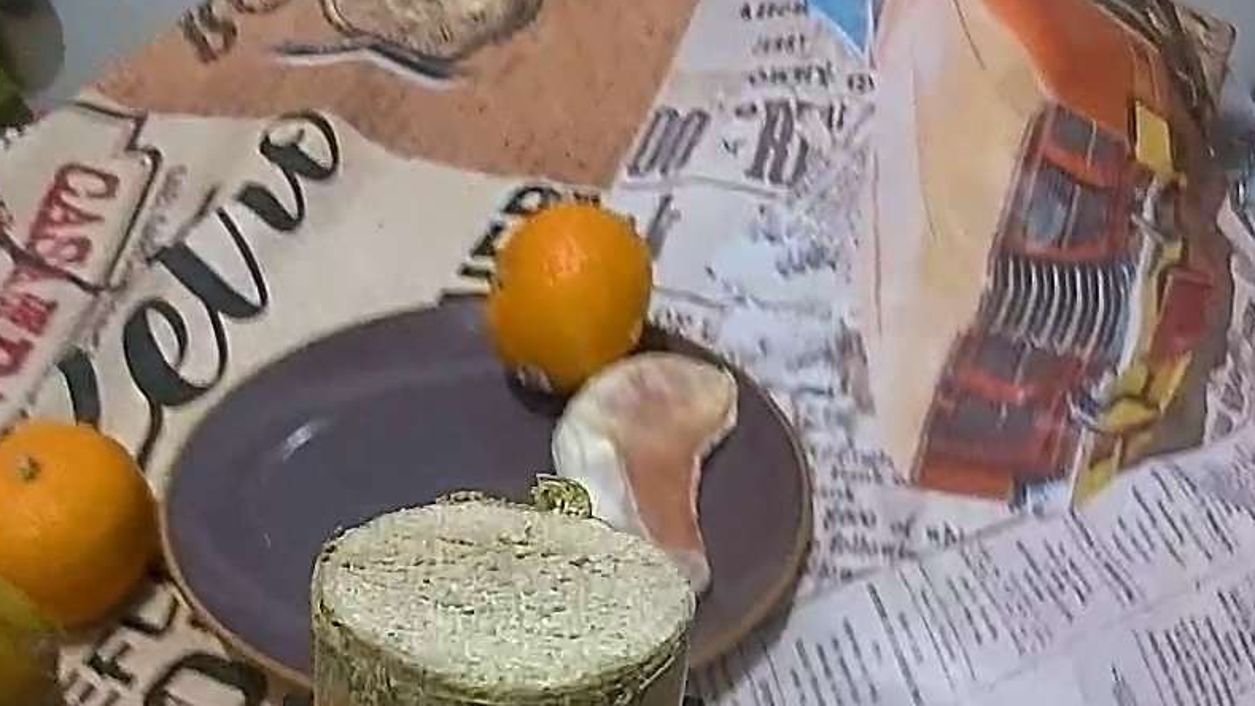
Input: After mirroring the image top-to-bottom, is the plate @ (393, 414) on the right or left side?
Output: Left
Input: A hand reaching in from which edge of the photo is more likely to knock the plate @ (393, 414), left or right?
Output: Left
